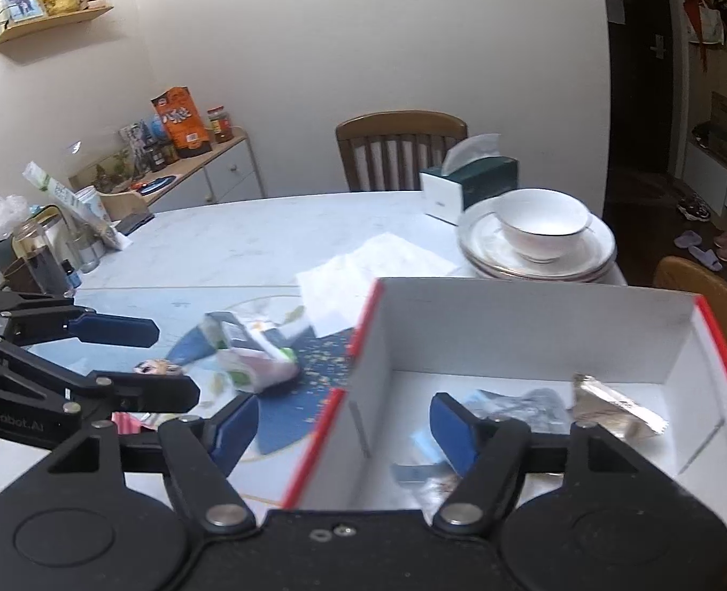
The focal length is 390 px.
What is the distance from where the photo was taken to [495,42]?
3.298 ft

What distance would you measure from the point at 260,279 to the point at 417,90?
37.18 inches

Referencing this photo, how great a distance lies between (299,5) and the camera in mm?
1039

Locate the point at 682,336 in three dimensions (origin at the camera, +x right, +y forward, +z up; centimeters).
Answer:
(27.7, 26.1, -3.2)

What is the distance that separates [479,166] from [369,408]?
434 mm

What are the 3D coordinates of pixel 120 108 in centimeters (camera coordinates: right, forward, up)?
(-85.7, 111.3, 67.8)

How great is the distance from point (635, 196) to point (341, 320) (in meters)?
2.602

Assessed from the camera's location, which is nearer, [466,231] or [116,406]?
[116,406]

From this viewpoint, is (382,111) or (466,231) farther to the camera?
(382,111)

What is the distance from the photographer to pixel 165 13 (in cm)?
108.5

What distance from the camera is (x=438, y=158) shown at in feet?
4.086

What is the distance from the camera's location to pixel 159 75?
1260mm

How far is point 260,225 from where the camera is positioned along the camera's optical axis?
2.334ft

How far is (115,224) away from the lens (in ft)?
3.030

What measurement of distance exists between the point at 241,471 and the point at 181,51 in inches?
59.46

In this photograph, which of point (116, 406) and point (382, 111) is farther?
point (382, 111)

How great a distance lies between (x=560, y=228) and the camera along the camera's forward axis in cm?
42.5

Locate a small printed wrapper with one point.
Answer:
[157,368]
